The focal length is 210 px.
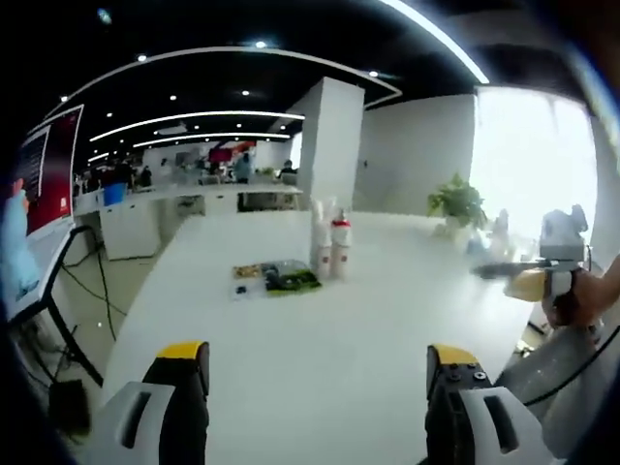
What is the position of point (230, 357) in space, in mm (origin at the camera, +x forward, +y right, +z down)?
(236, -123, 144)

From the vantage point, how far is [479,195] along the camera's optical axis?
84.5 cm

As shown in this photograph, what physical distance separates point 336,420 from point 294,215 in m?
0.993

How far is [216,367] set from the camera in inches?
8.50

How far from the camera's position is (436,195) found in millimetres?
1015

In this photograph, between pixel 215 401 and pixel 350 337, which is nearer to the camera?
pixel 215 401

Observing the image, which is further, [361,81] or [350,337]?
[361,81]

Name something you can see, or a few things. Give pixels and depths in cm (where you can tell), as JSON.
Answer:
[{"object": "white table", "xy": [320, 339], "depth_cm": 29.3}, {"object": "stand leg", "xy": [72, 339]}, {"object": "white pillar", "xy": [329, 145], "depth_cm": 254.6}, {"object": "potted plant", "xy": [458, 205], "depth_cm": 89.5}, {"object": "flat dark green packet", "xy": [287, 278], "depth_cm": 44.9}]

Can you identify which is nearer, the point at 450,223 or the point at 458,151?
the point at 450,223

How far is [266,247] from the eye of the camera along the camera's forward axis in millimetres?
621

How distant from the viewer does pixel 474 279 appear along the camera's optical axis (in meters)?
0.521

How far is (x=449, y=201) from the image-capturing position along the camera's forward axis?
36.63 inches

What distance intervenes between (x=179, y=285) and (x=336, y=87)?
3.045 m

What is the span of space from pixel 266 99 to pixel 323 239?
174.70 inches

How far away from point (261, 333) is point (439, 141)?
2985mm

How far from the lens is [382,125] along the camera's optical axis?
293.1 cm

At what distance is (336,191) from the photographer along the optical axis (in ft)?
9.407

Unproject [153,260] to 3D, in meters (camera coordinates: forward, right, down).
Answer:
(1.931, -2.058, 0.087)
